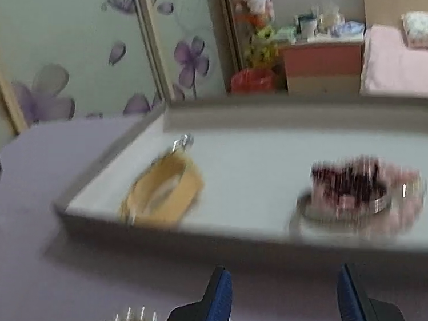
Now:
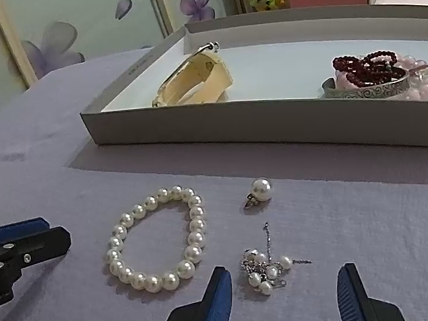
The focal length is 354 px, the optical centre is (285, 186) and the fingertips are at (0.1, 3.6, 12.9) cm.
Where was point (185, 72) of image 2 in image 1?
[156, 171]
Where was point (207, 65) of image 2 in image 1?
[179, 165]
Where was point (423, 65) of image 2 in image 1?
[408, 174]
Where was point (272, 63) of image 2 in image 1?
[250, 160]
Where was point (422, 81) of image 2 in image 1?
[404, 198]
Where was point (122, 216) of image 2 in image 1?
out of view
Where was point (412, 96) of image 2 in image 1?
[392, 222]
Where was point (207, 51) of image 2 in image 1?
[179, 150]
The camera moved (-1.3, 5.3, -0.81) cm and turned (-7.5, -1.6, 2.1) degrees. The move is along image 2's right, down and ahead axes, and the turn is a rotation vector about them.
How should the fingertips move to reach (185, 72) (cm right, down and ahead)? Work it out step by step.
Same point in image 1: (156, 171)
Lens distortion: too large to triangulate
Depth by eye ≈ 29.4 cm
Right of the camera ≈ -8.9 cm
Down from the camera ≈ -10.0 cm
Offset = (right, down, depth) − fingertips = (-8.9, -10.0, 29.4) − (0.1, 3.6, 12.9) = (-9.0, -13.6, 16.5) cm
Would closing now pinch that exact spot? no
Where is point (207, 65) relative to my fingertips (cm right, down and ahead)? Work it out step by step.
Same point in image 1: (179, 165)
Lens distortion: too large to triangulate
Depth by eye ≈ 28.5 cm
Right of the camera ≈ -6.7 cm
Down from the camera ≈ -10.3 cm
Offset = (right, down, depth) − fingertips = (-6.7, -10.3, 28.5) − (0.1, 3.6, 12.9) = (-6.8, -13.9, 15.6) cm
Would closing now pinch that exact spot? no
